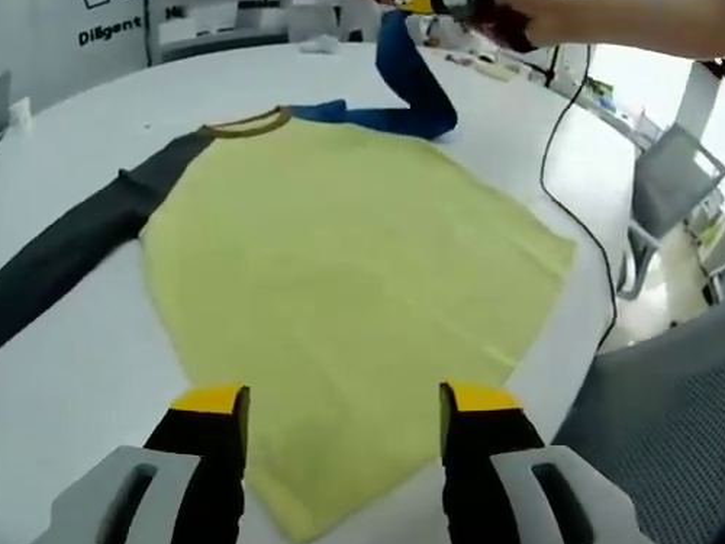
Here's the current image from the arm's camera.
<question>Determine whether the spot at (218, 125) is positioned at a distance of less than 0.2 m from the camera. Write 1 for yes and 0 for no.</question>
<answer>0</answer>
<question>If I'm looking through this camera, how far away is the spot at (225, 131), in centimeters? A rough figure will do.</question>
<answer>34 cm</answer>
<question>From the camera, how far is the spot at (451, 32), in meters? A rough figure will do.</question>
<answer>1.92 m</answer>
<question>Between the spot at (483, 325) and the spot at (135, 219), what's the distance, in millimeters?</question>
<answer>307 mm</answer>
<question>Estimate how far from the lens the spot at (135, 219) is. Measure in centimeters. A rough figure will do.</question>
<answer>22 cm</answer>
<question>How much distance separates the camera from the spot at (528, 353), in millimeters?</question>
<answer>208 mm</answer>
